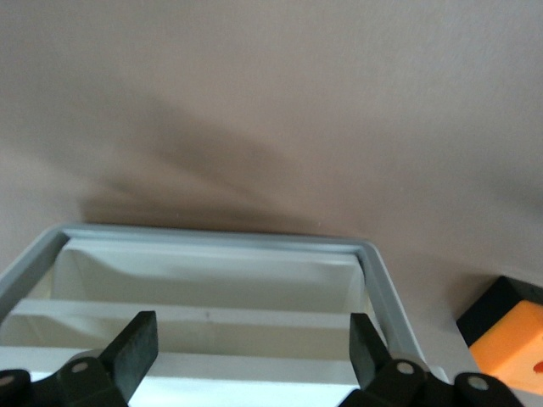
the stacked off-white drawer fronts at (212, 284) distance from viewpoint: 0.301 meters
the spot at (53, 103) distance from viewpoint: 0.240 meters
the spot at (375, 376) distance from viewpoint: 0.104 meters
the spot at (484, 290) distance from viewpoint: 0.328 meters
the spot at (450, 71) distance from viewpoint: 0.221 meters
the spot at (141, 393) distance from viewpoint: 0.177 meters
